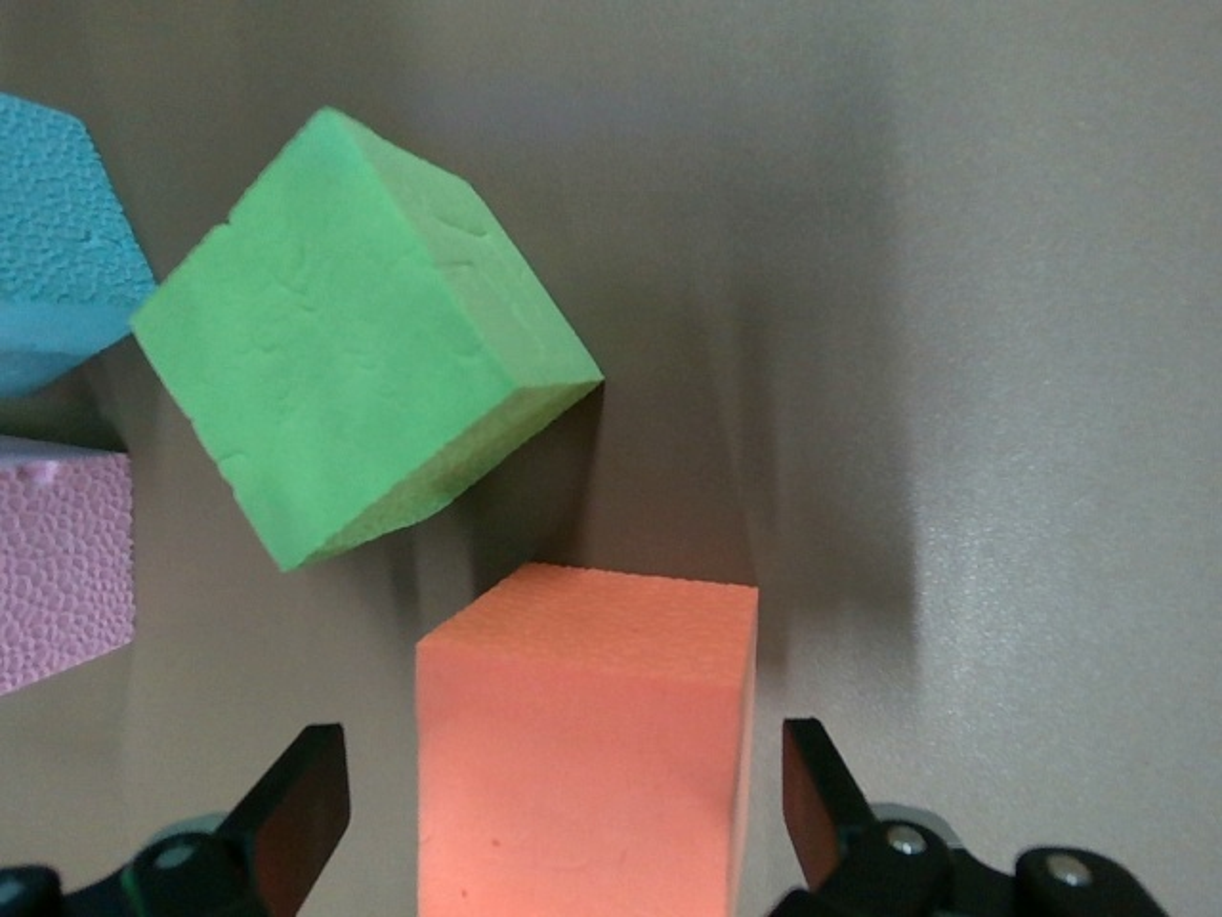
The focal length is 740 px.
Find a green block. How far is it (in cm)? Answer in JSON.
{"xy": [365, 337], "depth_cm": 12.6}
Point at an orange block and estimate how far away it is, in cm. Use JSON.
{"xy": [583, 746], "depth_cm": 12.6}
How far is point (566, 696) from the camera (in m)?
0.125
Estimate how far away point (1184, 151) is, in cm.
14.3
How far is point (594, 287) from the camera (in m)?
0.175
